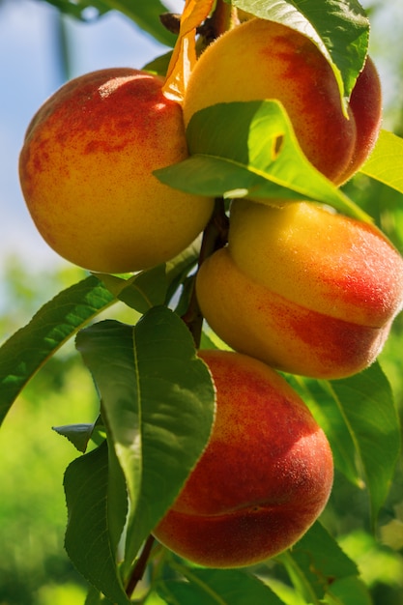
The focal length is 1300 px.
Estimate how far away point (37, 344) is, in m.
0.526
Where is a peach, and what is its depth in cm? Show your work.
Pixel: (250, 471)
Opposite edges: (225, 565), (275, 372)
Size in pixels = √((275 − 225)² + (565 − 372)²) = 199 px
True size ≈ 7.2 cm
Depth = focal length × true size / size in pixels = 1300 × 7.2 / 199 = 47.0 cm
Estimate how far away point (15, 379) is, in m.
0.521
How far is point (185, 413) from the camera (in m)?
0.406
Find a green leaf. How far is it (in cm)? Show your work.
Pixel: (150, 409)
Opposite edges: (130, 561), (144, 316)
Size in pixels = √((144 − 130)² + (561 − 316)²) = 245 px
True size ≈ 7.8 cm
Depth = focal length × true size / size in pixels = 1300 × 7.8 / 245 = 41.4 cm
